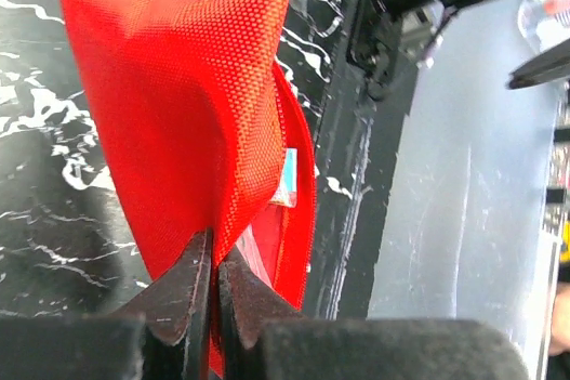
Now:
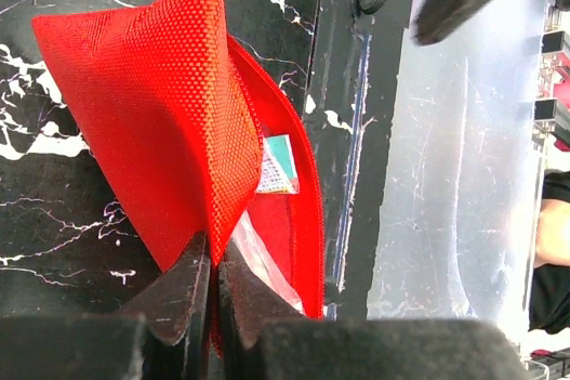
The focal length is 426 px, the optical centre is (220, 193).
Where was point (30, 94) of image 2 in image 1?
[99, 145]
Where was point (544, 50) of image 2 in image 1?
[556, 142]
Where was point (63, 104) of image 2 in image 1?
hidden
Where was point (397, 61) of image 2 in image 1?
[397, 142]
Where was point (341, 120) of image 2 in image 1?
[341, 186]
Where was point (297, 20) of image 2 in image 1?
[307, 104]
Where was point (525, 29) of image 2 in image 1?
[534, 123]
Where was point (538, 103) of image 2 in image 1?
[549, 190]
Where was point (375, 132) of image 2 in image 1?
[373, 199]
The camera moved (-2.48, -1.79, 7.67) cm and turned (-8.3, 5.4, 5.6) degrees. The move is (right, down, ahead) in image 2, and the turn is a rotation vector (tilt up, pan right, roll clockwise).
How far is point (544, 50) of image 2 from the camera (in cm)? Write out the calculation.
Match in image 1: (556, 142)
Lens distortion: too large to triangulate
Depth ≈ 65.8 cm
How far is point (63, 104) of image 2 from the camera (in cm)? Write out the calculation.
Match in image 1: hidden, so can't triangulate
Depth ≈ 22.5 cm
